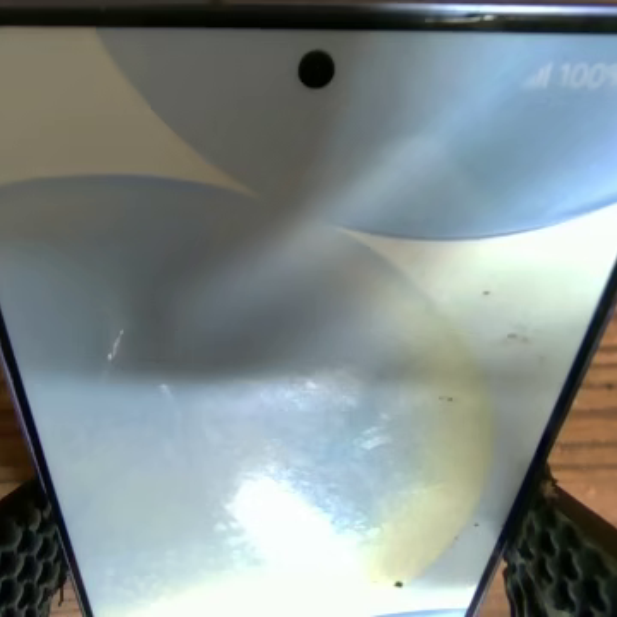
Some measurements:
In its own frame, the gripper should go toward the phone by one centimetre to the right and five centimetres up.
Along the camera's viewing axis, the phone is six centimetres out.
